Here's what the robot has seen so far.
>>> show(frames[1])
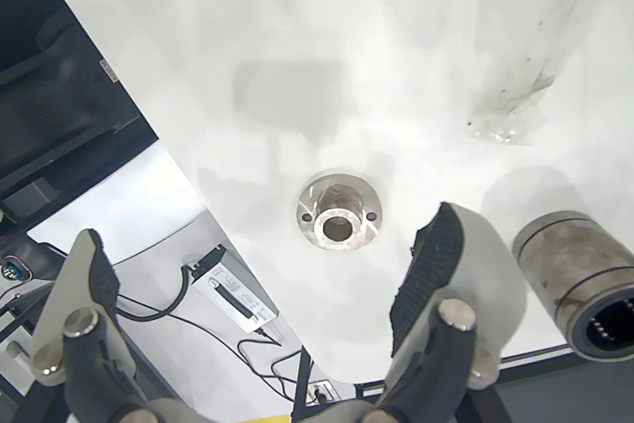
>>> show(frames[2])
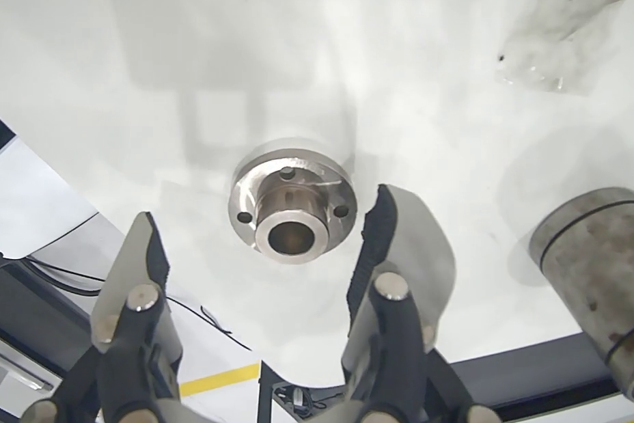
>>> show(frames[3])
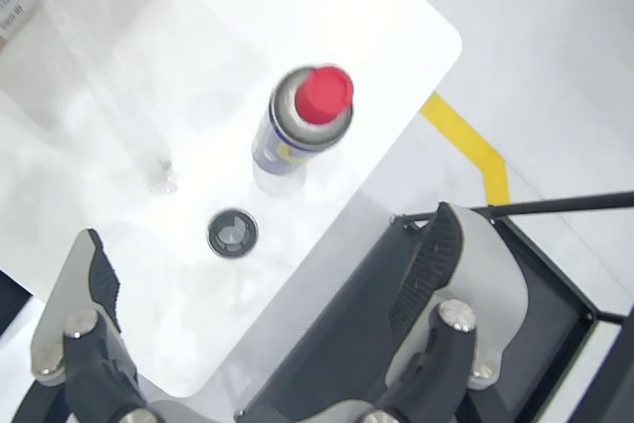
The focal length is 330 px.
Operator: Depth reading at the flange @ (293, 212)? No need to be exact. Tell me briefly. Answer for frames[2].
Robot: In camera coordinates, the flange @ (293, 212) has a depth of 12 cm.
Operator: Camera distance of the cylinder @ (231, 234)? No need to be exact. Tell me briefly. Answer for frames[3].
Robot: Seen from the camera, the cylinder @ (231, 234) lies at a depth of 38 cm.
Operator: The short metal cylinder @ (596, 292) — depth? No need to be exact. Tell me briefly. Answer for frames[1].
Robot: Measured from the camera, the short metal cylinder @ (596, 292) is 14 cm away.
